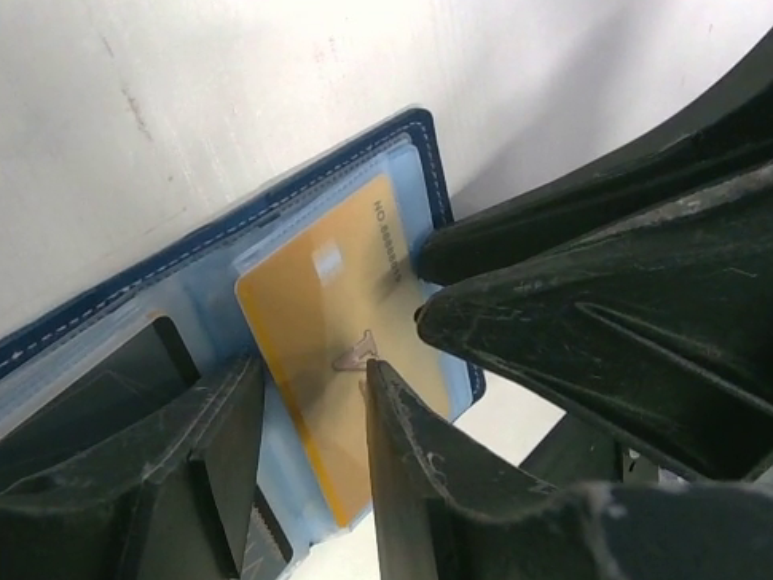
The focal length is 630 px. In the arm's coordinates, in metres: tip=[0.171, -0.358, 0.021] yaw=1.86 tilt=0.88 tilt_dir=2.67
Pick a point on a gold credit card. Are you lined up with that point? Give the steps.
Gold credit card: pixel (329, 303)
Spot straight below the gripper: (294, 358)
Gap right in the picture ≈ 0.011 m
Gap up in the picture ≈ 0.011 m
Picture right, in the arm's axes = (cos(yaw), sin(yaw)) = (cos(1.86), sin(1.86)) = (-0.285, 0.958)
Picture up, in the arm's axes = (-sin(yaw), cos(yaw)) = (-0.958, -0.285)
Move = gap right × picture right + gap up × picture up = 0.011 × (-0.285, 0.958) + 0.011 × (-0.958, -0.285) = (-0.014, 0.007) m
Goal = tip + move = (0.171, -0.358) + (-0.014, 0.007) = (0.157, -0.351) m
Length of the move = √((-0.014)² + 0.007²) = 0.016 m
Lined up (within 0.02 m)? 0.016 < 0.02, so yes
